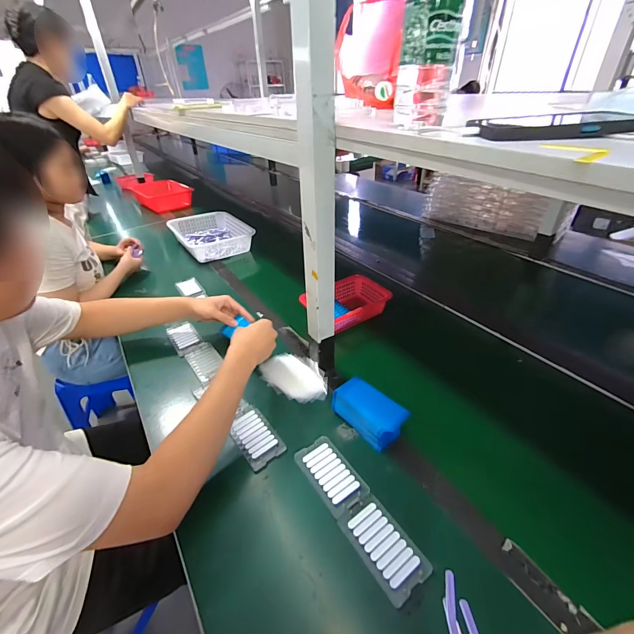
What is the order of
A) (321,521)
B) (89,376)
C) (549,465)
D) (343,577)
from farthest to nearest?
(89,376), (549,465), (321,521), (343,577)

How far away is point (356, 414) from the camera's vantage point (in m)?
0.587

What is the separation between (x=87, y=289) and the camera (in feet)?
3.310

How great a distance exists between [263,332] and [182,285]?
0.555m

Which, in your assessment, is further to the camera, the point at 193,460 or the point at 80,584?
the point at 80,584

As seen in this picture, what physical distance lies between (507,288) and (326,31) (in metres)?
1.197

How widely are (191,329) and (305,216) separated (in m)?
0.499

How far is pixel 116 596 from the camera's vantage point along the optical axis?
1.875ft

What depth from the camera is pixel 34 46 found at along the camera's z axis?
1.429 m

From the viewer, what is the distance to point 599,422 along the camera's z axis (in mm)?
693

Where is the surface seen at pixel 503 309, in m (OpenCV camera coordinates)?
(0.769, -0.030, 1.339)

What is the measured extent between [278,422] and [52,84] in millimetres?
1797

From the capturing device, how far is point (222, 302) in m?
0.814

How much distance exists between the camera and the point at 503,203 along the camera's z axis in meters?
1.423

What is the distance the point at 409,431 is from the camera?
2.047 feet

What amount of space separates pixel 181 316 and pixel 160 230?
1295 mm

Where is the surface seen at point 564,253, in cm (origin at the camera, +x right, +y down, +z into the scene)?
(112.2, -28.8, 146.7)

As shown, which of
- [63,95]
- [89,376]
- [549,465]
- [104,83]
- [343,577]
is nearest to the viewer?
[343,577]

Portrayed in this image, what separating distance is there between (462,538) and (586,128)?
0.520 meters

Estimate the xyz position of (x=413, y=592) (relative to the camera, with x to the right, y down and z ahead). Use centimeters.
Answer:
(12.3, 35.0, 41.2)

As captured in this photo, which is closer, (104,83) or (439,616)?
(439,616)

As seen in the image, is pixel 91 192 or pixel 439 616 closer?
pixel 439 616

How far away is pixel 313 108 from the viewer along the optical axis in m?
0.433
